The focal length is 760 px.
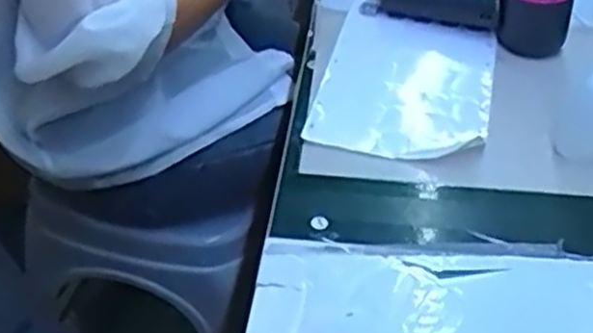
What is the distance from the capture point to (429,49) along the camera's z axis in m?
0.64

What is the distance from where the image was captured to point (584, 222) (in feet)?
1.56

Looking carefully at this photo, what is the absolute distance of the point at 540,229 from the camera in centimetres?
47.0

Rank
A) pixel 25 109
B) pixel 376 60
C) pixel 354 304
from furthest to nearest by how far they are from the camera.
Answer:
pixel 25 109 > pixel 376 60 > pixel 354 304

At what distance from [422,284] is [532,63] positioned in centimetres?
25.6

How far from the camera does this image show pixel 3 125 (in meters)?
0.71

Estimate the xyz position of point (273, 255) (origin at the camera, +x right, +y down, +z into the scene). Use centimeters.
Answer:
(-1.3, 5.3, 45.3)

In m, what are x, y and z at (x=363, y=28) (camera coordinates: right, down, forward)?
(0.059, -0.119, 0.660)

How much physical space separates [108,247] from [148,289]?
6.6cm

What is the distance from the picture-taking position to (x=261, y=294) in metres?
0.43

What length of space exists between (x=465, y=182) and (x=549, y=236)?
69mm

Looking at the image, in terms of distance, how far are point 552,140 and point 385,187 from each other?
0.14m

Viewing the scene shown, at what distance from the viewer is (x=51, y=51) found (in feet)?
1.92

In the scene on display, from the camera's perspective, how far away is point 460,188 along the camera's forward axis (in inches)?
19.72

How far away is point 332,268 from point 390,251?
1.49 inches

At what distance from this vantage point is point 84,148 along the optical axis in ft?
2.38

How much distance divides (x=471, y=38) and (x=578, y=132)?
0.13m

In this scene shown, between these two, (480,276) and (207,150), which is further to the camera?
(207,150)

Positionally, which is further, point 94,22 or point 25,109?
point 25,109

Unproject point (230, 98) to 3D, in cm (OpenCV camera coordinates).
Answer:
(-6.3, -6.6, 75.7)

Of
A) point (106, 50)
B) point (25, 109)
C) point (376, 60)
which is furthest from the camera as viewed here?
point (25, 109)

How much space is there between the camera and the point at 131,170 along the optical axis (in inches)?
29.37

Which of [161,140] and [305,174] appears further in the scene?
[161,140]
